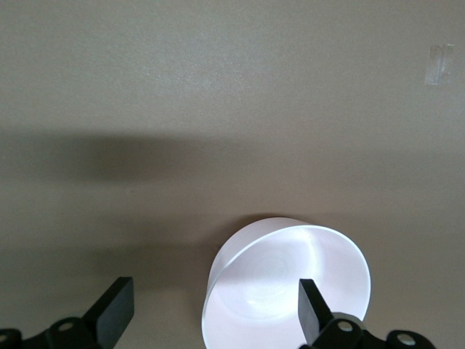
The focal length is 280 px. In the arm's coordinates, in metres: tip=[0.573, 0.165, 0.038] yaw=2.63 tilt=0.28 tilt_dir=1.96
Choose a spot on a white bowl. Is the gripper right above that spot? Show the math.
White bowl: at (249, 313)
Going straight down, the gripper lands at: (214, 273)
Error right in the image ≈ 0.033 m
Error up in the image ≈ -0.066 m
Image right, in the arm's axes = (cos(yaw), sin(yaw)) = (cos(2.63), sin(2.63)) = (-0.872, 0.490)
Image up, in the arm's axes = (-sin(yaw), cos(yaw)) = (-0.490, -0.872)
Move = error right × image right + error up × image up = 0.033 × (-0.872, 0.490) + (-0.066) × (-0.490, -0.872) = (0.004, 0.074) m
Goal = tip + move = (0.573, 0.165) + (0.004, 0.074) = (0.577, 0.239) m
Length of the move = √(0.004² + 0.074²) = 0.074 m
Lined up (within 0.02 m)? 0.074 ≥ 0.02, so no
